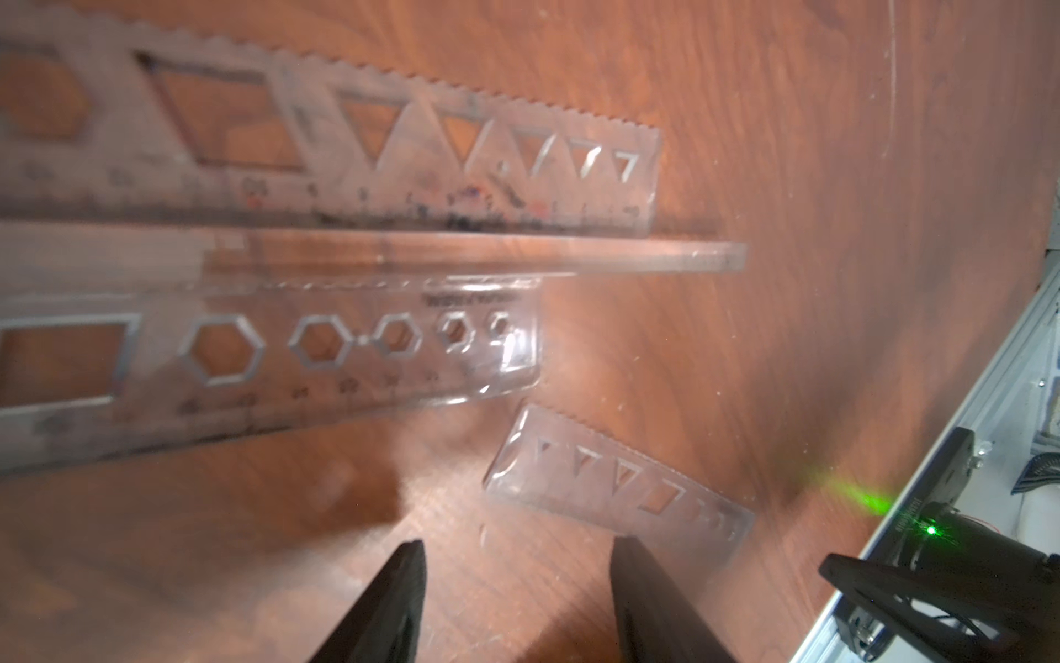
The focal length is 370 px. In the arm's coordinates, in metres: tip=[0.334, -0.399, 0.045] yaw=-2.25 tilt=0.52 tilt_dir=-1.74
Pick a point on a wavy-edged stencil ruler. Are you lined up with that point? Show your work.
Wavy-edged stencil ruler: pixel (163, 125)
Where the gripper would land: (486, 487)
Gap right in the picture ≈ -0.063 m
Gap up in the picture ≈ 0.092 m
Picture right, in the arm's axes = (cos(yaw), sin(yaw)) = (cos(-2.25), sin(-2.25)) = (-0.628, -0.778)
Picture up, in the arm's axes = (-sin(yaw), cos(yaw)) = (0.778, -0.628)
Move = gap right × picture right + gap up × picture up = -0.063 × (-0.628, -0.778) + 0.092 × (0.778, -0.628) = (0.111, -0.009) m
Target = tip + move = (0.334, -0.399) + (0.111, -0.009) = (0.445, -0.408) m
Distance to move = √(0.111² + (-0.009)²) = 0.111 m
Lined up (within 0.02 m)? 0.111 ≥ 0.02, so no
